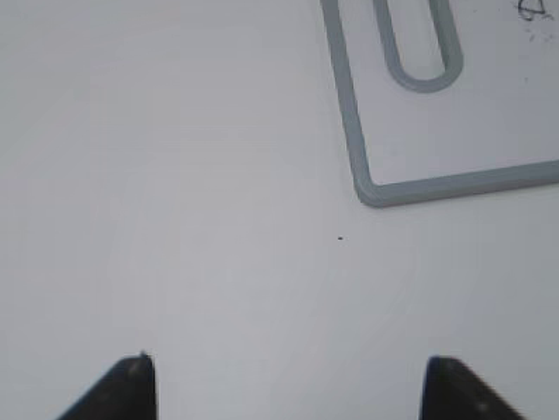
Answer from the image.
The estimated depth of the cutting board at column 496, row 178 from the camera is 0.346 m.
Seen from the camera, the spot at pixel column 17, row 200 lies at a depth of 0.361 m.
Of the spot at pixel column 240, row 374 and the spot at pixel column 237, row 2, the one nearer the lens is the spot at pixel column 240, row 374.
